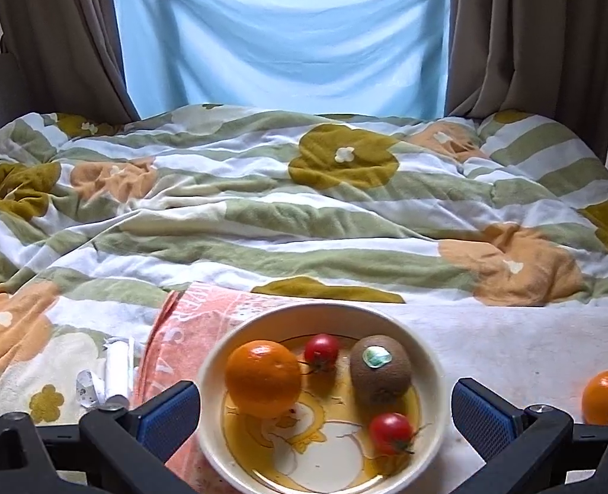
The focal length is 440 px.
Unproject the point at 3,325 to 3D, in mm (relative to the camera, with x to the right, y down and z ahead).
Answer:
(-556, 130, 670)

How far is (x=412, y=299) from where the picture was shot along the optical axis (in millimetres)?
707

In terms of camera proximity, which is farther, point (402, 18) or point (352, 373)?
point (402, 18)

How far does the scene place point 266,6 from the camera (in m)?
1.365

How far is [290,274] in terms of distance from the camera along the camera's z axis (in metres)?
0.791

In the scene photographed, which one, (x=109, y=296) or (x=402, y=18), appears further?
(x=402, y=18)

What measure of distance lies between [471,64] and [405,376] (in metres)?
1.190

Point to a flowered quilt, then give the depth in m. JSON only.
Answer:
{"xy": [272, 207], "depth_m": 0.906}

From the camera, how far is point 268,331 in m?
0.398

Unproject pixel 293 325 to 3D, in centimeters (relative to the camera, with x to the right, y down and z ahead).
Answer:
(-1.0, 7.2, 40.4)

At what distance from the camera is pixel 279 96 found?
153.6cm

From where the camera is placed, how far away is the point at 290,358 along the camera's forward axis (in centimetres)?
33.5

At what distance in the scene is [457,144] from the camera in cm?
115.7

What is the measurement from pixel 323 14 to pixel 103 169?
888mm

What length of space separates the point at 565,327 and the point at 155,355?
41.9 centimetres

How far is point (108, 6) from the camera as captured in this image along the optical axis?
1260 mm

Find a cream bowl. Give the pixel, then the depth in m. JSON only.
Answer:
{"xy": [428, 367], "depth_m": 0.346}

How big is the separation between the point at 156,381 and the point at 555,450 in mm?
359

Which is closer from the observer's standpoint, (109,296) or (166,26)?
(109,296)
